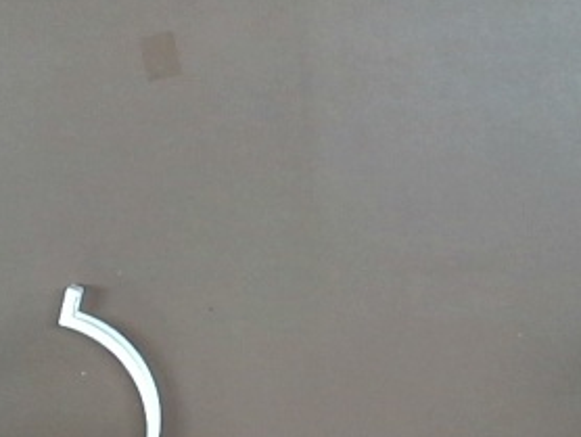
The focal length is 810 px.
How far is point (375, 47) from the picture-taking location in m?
0.559

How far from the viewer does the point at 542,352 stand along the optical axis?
0.579 metres

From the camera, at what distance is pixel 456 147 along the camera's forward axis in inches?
22.30

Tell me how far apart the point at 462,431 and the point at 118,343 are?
0.251 metres

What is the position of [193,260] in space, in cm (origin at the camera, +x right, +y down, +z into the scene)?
(-6.8, 2.9, 55.7)

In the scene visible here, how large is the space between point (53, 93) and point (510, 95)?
1.021 feet

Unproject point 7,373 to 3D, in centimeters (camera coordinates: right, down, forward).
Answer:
(-19.8, 10.8, 55.0)

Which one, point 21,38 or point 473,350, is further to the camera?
point 473,350

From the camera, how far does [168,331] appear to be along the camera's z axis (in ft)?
1.830

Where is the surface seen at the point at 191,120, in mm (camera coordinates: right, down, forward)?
(-68, -66, 552)

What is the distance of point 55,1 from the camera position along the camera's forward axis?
0.541 m

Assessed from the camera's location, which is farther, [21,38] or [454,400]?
[454,400]

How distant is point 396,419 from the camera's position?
57.3 cm

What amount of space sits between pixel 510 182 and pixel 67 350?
1.077 feet

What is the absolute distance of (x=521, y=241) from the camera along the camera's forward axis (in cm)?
57.3

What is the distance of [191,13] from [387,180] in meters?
0.174

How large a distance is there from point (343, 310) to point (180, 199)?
13.7 centimetres

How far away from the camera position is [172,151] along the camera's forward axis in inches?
21.72

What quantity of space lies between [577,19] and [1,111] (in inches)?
15.59

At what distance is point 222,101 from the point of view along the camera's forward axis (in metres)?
0.552
